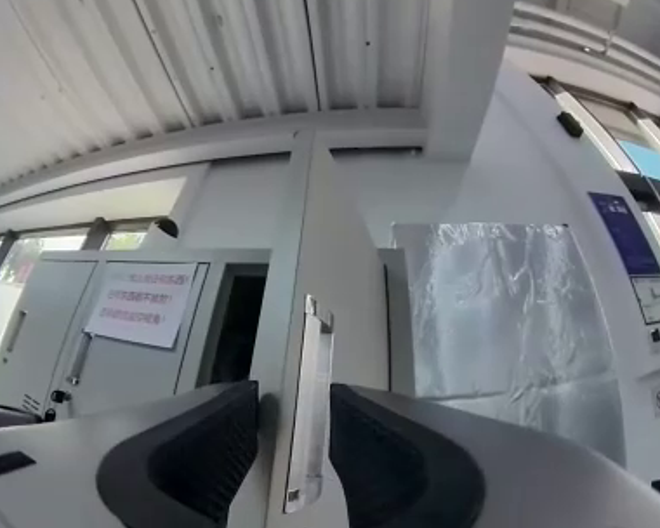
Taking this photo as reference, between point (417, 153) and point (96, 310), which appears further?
point (417, 153)

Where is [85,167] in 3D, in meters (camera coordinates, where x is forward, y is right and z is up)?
(1.224, -1.575, 0.626)

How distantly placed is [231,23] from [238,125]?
0.504 m

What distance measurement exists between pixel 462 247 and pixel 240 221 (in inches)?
33.64

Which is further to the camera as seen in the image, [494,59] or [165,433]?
[494,59]

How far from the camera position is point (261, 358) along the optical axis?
0.116 m

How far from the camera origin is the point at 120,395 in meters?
0.309

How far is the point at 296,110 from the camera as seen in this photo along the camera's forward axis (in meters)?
1.243

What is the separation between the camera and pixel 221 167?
4.105 ft

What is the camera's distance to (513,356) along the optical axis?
1.258 feet

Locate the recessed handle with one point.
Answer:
(306, 388)

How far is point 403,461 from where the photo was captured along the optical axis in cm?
6.8

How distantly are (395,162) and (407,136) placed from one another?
0.138m

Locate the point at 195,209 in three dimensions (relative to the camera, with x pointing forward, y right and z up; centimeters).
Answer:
(110.6, -62.3, 25.4)

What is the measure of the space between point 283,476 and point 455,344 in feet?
1.240

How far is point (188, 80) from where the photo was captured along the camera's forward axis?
3.415 feet

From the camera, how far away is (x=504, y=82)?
1.632 m

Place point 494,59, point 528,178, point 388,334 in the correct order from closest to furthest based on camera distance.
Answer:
point 388,334
point 494,59
point 528,178

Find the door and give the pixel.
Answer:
(337, 277)
